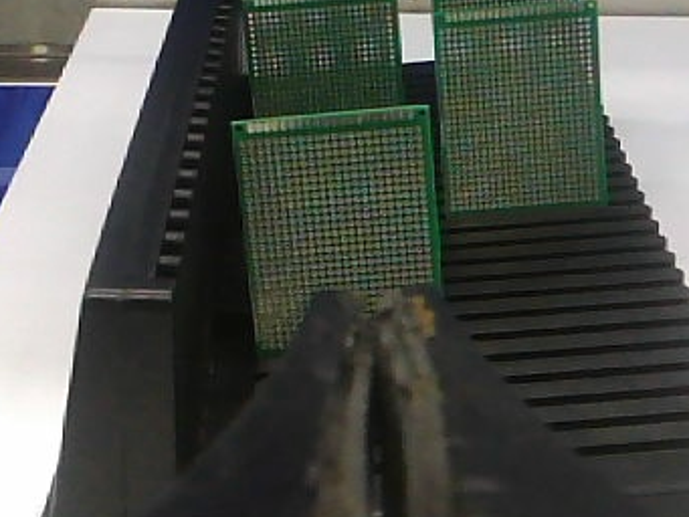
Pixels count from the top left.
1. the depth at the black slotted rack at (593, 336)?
about 31.4cm
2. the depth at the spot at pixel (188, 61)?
about 32.3cm
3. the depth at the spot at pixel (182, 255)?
about 24.9cm
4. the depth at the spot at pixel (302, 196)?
about 30.4cm
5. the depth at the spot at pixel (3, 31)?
about 58.7cm
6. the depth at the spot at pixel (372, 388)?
about 11.3cm
